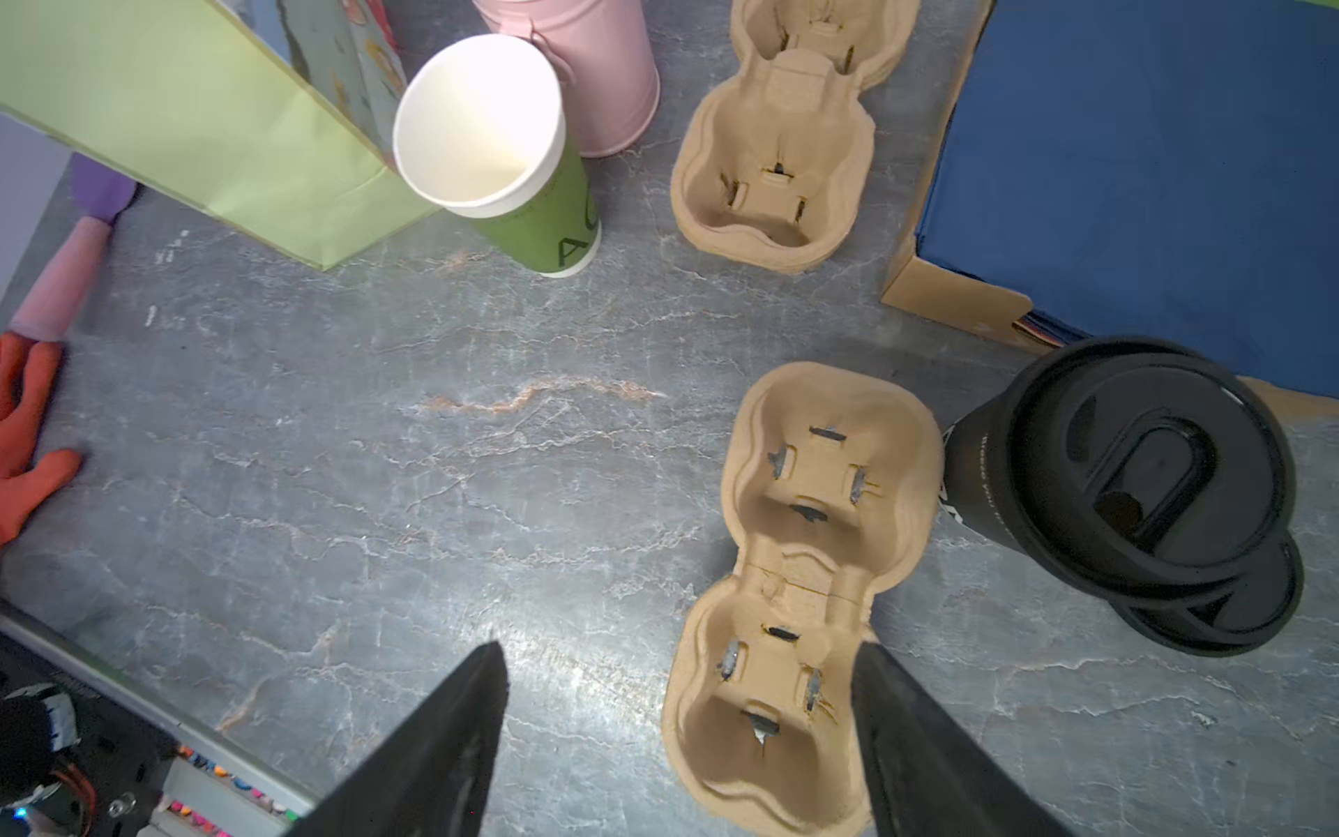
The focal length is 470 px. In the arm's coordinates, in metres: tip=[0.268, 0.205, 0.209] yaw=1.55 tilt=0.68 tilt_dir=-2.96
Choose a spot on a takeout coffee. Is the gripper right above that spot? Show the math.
Takeout coffee: at (1116, 471)
Going straight down, the gripper lands at: (723, 559)
Gap right in the image ≈ 0.138 m
Gap up in the image ≈ 0.041 m
Image right, in the arm's axes = (cos(yaw), sin(yaw)) = (cos(1.55), sin(1.55)) = (0.021, 1.000)
Image up, in the arm's axes = (-sin(yaw), cos(yaw)) = (-1.000, 0.021)
Move = gap right × image right + gap up × image up = 0.138 × (0.021, 1.000) + 0.041 × (-1.000, 0.021) = (-0.038, 0.139) m
New position = tip + move = (0.268, 0.205) + (-0.038, 0.139) = (0.230, 0.344) m
Distance to move = √((-0.038)² + 0.139²) = 0.144 m
Lined up (within 0.02 m)? 0.144 ≥ 0.02, so no
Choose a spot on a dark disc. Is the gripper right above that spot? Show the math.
Dark disc: at (1231, 609)
Going straight down, the gripper lands at: (723, 559)
Gap right in the image ≈ 0.247 m
Gap up in the image ≈ -0.017 m
Image right, in the arm's axes = (cos(yaw), sin(yaw)) = (cos(1.55), sin(1.55)) = (0.021, 1.000)
Image up, in the arm's axes = (-sin(yaw), cos(yaw)) = (-1.000, 0.021)
Move = gap right × image right + gap up × image up = 0.247 × (0.021, 1.000) + (-0.017) × (-1.000, 0.021) = (0.022, 0.247) m
New position = tip + move = (0.268, 0.205) + (0.022, 0.247) = (0.290, 0.452) m
Distance to move = √(0.022² + 0.247²) = 0.248 m
Lined up (within 0.02 m)? 0.248 ≥ 0.02, so no
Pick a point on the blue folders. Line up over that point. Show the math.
Blue folders: at (1130, 167)
Going straight down, the gripper lands at: (723, 559)
Gap right in the image ≈ 0.217 m
Gap up in the image ≈ 0.191 m
Image right, in the arm's axes = (cos(yaw), sin(yaw)) = (cos(1.55), sin(1.55)) = (0.021, 1.000)
Image up, in the arm's axes = (-sin(yaw), cos(yaw)) = (-1.000, 0.021)
Move = gap right × image right + gap up × image up = 0.217 × (0.021, 1.000) + 0.191 × (-1.000, 0.021) = (-0.186, 0.221) m
New position = tip + move = (0.268, 0.205) + (-0.186, 0.221) = (0.082, 0.426) m
Distance to move = √((-0.186)² + 0.221²) = 0.289 m
Lined up already (within 0.02 m)? 0.289 ≥ 0.02, so no
